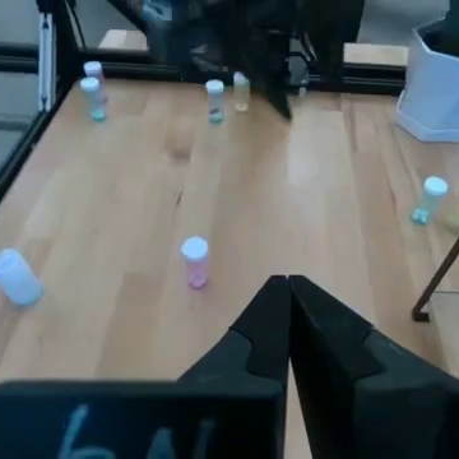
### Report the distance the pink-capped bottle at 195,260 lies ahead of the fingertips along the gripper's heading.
28.6 centimetres

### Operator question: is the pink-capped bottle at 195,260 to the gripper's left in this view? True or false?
True

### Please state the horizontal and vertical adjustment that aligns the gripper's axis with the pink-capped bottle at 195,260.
6.3 centimetres left, 12.3 centimetres down

